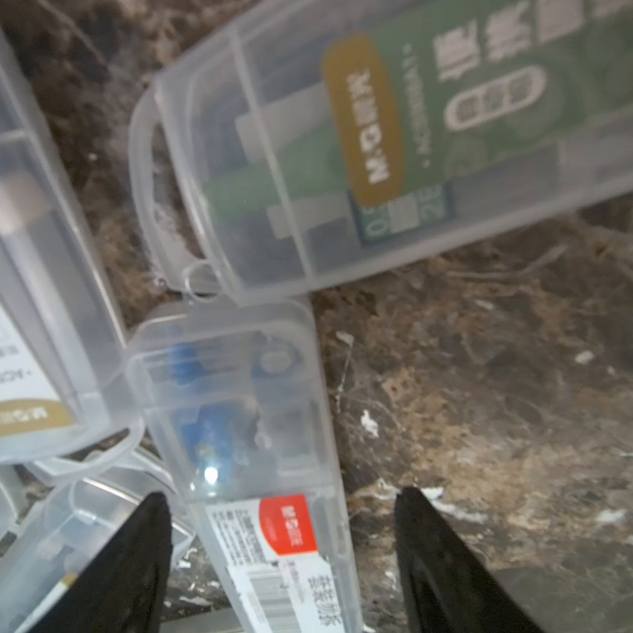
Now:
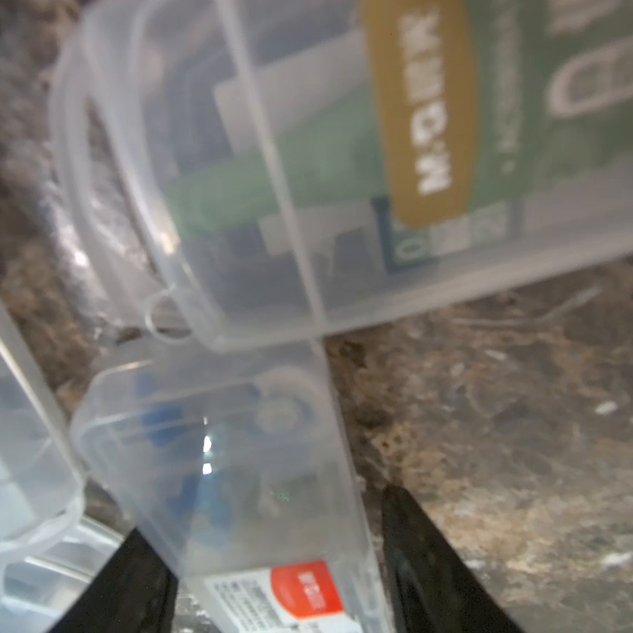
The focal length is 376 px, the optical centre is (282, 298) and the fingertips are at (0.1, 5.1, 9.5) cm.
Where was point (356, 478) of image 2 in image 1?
[368, 422]
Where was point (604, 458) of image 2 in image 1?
[587, 407]
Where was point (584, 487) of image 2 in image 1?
[573, 437]
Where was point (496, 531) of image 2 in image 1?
[496, 482]
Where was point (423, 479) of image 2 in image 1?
[428, 424]
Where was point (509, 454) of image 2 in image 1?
[502, 401]
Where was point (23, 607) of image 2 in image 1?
[91, 518]
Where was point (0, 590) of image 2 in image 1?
[72, 504]
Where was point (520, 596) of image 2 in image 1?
[522, 556]
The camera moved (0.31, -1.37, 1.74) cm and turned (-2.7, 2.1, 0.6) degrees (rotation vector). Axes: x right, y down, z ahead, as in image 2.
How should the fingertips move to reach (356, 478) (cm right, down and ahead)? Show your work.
Match in image 1: (368, 422)
Lens distortion: small
With the camera's turn undone = (368, 422) rotated by (2.7, -2.1, -0.6) degrees = (354, 401)
Shift in y = 401 − 478 = -77 px
Pixels from centre = 401 − 298 = 103 px
Depth = (focal length × move down − pixels from centre × move ahead) ÷ shift = (376 × (-1.37) − 103 × 1.74) ÷ (-77) = (-515.12 − 179.22) ÷ (-77) = -694.34 ÷ (-77) = 9.0 cm
Right of the camera ≈ 1.8 cm
Down from the camera ≈ 4.0 cm
From the fingertips = (right, down, depth) − fingertips = (1.8, 4.0, 9.0) − (0.1, 5.1, 9.5) = (1.7, -1.1, -0.5) cm
Between the fingers? maybe
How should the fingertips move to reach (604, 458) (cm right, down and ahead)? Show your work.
Match in image 1: (587, 407)
Lens distortion: small
With the camera's turn undone = (587, 407) rotated by (2.7, -2.1, -0.6) degrees = (562, 382)
Shift in y = 382 − 458 = -76 px
Pixels from centre = 382 − 298 = 84 px
Depth = (focal length × move down − pixels from centre × move ahead) ÷ shift = (376 × (-1.37) − 84 × 1.74) ÷ (-76) = (-515.12 − 146.16) ÷ (-76) = -661.28 ÷ (-76) = 8.7 cm
Right of the camera ≈ 7.5 cm
Down from the camera ≈ 3.5 cm
From the fingertips = (right, down, depth) − fingertips = (7.5, 3.5, 8.7) − (0.1, 5.1, 9.5) = (7.4, -1.6, -0.8) cm
Between the fingers? no
